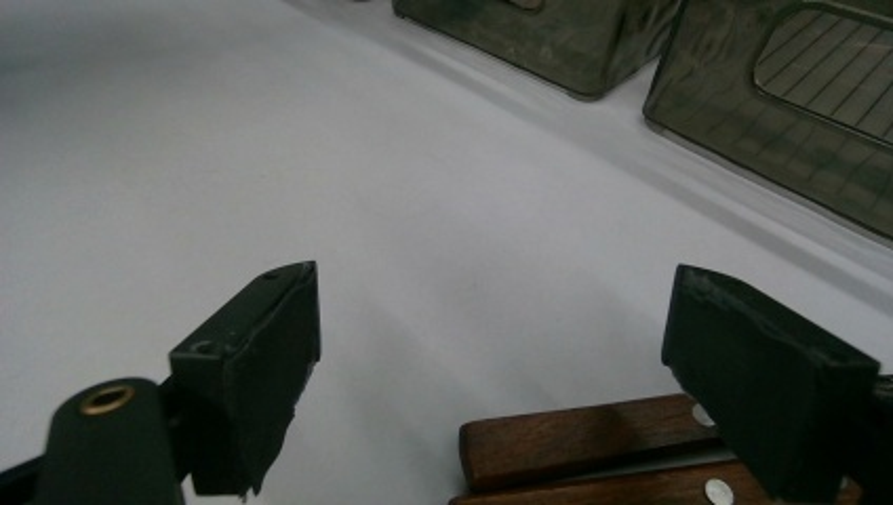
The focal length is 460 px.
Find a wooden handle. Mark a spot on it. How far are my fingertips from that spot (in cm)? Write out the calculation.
Where the fingertips would meet: at (482, 279), depth ≈ 11.2 cm
Wooden handle: at (523, 449), depth ≈ 11.0 cm
Forward = object depth - fingertip depth = 11.0 - 11.2 = -0.2 cm
Right of the fingertips ≈ 1.0 cm
Down from the fingertips ≈ 4.1 cm
Total distance = sqrt(forward^2 + right^2 + down^2) = sqrt((-0.2)^2 + 1.0^2 + 4.1^2) = 4.2 cm
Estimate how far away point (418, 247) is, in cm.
16.4
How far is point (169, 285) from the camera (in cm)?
15.8
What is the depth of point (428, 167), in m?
0.191
